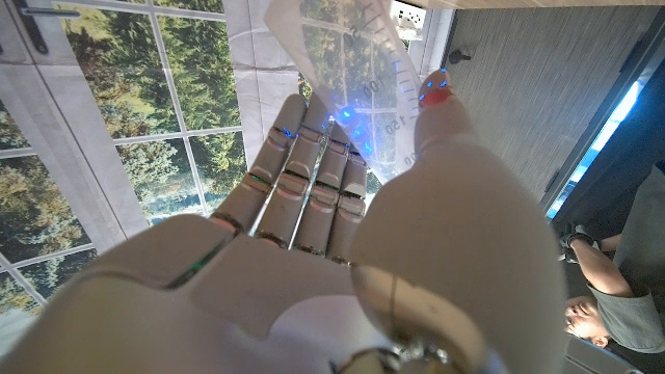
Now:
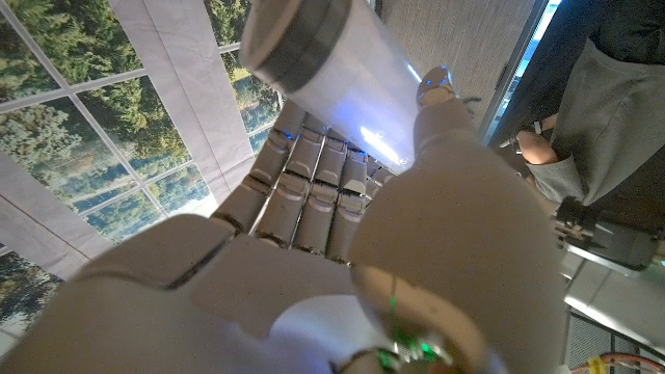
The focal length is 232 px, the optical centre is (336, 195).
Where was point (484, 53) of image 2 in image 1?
[535, 155]
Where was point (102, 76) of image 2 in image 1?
[210, 127]
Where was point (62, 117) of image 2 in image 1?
[172, 152]
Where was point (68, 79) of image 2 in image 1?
[187, 126]
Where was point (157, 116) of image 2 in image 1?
[237, 163]
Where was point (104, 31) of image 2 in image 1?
[224, 98]
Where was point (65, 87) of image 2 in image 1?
[184, 131]
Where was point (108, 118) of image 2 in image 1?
[202, 158]
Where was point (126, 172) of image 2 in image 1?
[198, 202]
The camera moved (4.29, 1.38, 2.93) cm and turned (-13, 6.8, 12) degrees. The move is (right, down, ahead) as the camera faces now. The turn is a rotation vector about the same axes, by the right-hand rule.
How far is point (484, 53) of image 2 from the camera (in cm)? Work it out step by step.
In image 1: (535, 155)
Lens distortion: small, but non-square pixels can throw off triangulation
Estimated depth ~ 140.0 cm
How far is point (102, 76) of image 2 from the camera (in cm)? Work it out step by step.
In image 1: (210, 127)
Lens distortion: small, but non-square pixels can throw off triangulation
Estimated depth ~ 40.2 cm
